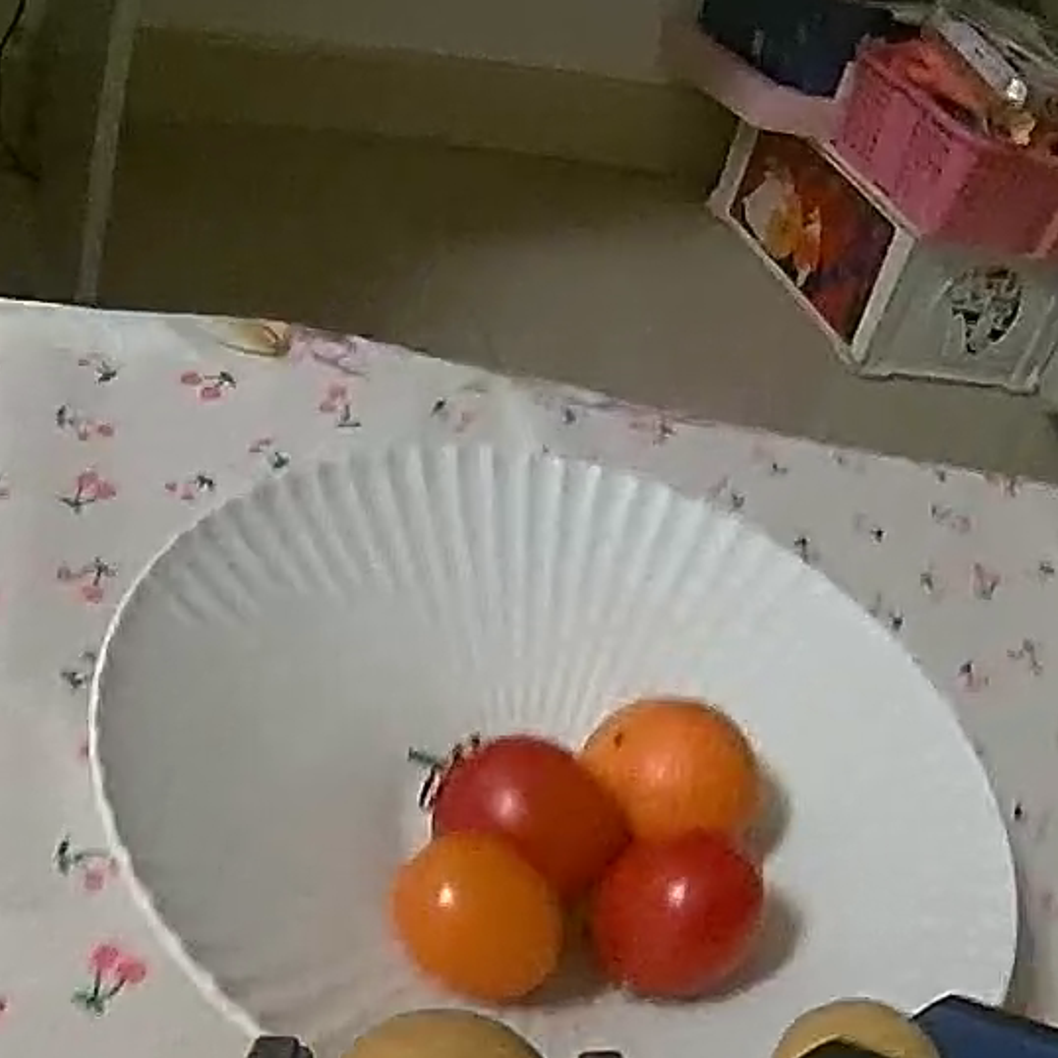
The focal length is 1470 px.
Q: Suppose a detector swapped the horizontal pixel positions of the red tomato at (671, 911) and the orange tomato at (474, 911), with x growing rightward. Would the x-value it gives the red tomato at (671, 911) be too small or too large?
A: Too small.
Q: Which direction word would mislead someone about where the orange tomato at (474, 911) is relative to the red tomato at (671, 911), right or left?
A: Right.
